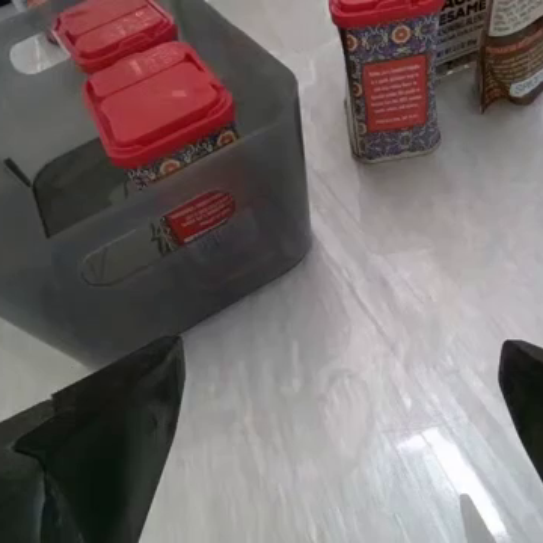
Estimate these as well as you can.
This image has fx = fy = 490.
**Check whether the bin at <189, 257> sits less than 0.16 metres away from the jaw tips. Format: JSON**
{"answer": true}

